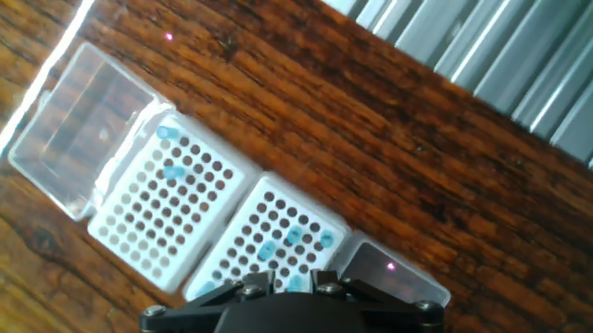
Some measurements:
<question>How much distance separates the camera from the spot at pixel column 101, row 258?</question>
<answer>approx. 0.389m</answer>
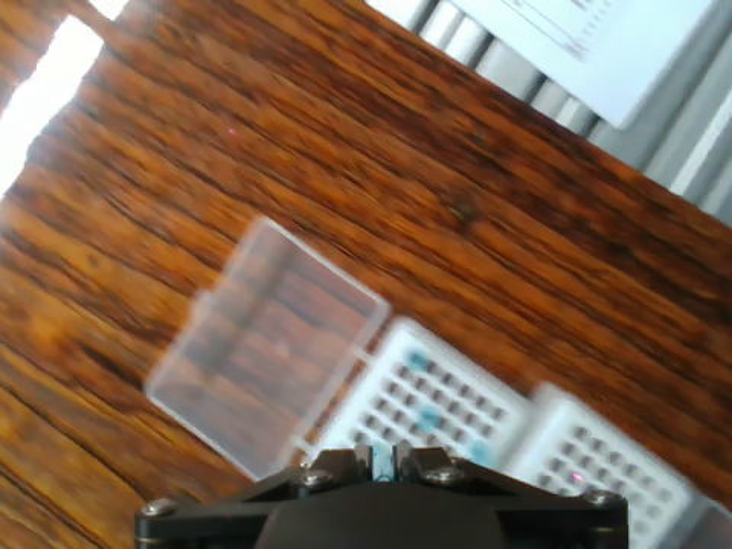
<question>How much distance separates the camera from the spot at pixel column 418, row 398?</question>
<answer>approx. 0.357m</answer>
